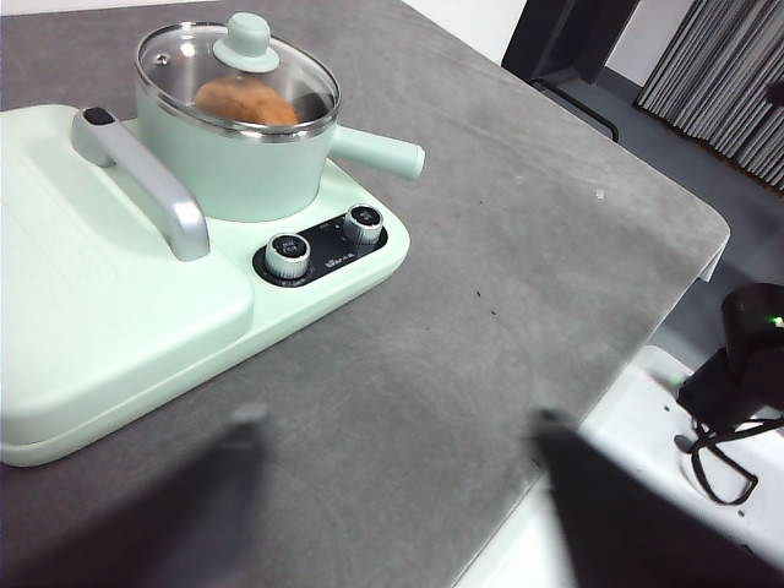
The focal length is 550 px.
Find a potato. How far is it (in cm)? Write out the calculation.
Location: (245, 103)
Edges: (196, 93), (292, 105)
Size in pixels = sqrt((292 - 196)^2 + (105 - 93)^2) = 97 px
Real size ≈ 7.3 cm
Distance from the camera = focal length * real size / size in pixels = 550 * 7.3 / 97 = 41.4 cm
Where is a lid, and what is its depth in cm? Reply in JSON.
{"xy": [238, 70], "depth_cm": 42.3}
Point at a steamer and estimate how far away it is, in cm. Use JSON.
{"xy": [240, 165], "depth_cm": 41.6}
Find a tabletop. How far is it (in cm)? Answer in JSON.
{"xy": [515, 271], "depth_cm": 61.8}
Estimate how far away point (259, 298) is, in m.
0.408
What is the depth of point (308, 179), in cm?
46.9
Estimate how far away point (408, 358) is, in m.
0.487
